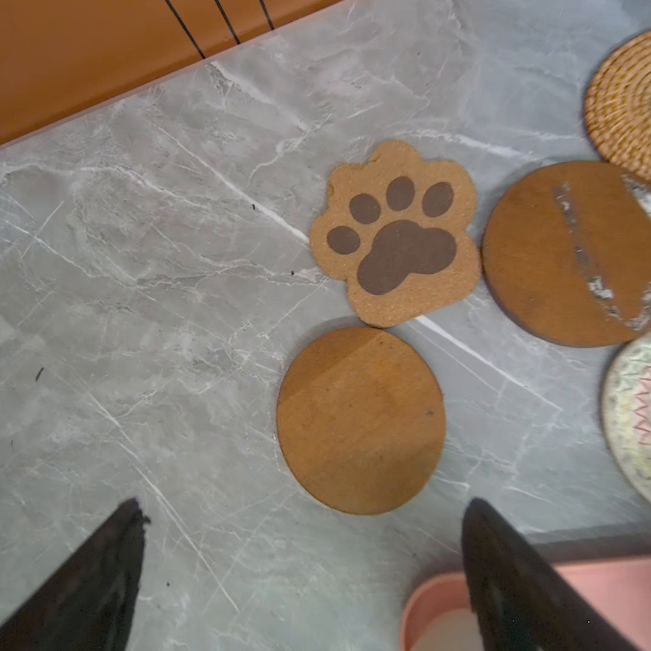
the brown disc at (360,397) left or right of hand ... right
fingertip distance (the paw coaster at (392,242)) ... 21.6 cm
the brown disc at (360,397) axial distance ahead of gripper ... 14.6 cm
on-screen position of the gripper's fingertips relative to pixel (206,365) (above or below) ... below
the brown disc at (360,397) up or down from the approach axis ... down
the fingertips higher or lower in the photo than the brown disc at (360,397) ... lower
